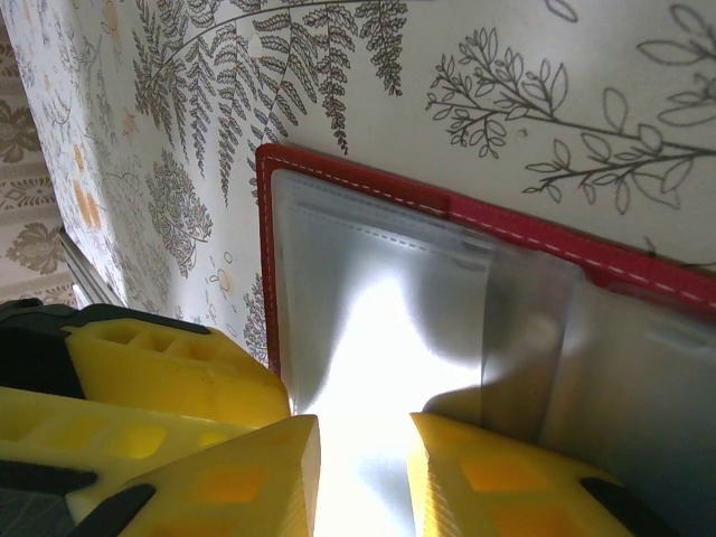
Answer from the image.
<question>Estimate the real-world distance between the spot at pixel (x=257, y=35) and the spot at pixel (x=87, y=462). Answer in cm. Digits only.</question>
<answer>10.0</answer>
<question>How far is it from the spot at pixel (x=180, y=44) over to the spot at pixel (x=622, y=337), in cm? Digits only.</question>
<answer>14.8</answer>
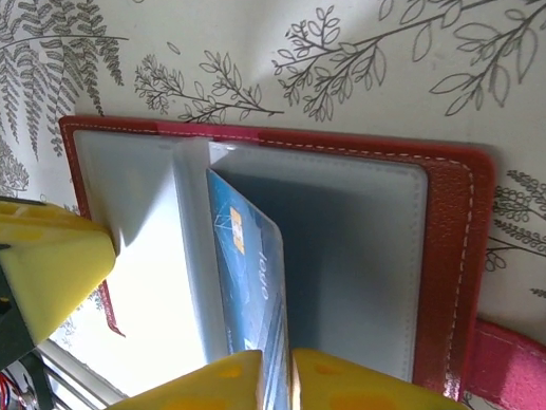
<question>Estimate the real-world distance between the spot at pixel (x=415, y=253) and the spot at pixel (x=97, y=67). Answer in cm. Digits only.</question>
<answer>12.5</answer>
<question>How far is it from the spot at pixel (x=341, y=353) over to the spot at pixel (x=89, y=366), in cm? Digits only.</question>
<answer>19.7</answer>
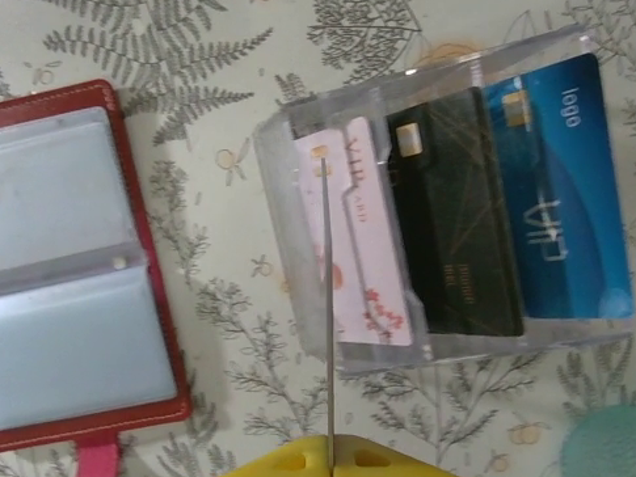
<question>Estimate the real-world distance between the spot at pixel (x=576, y=414) and the spot at pixel (x=249, y=127). Answer in cm. Digits only.</question>
<answer>20.1</answer>
<question>How far is it from the spot at pixel (x=223, y=385) over to the spot at pixel (x=424, y=447), in cm? Digits only.</question>
<answer>10.0</answer>
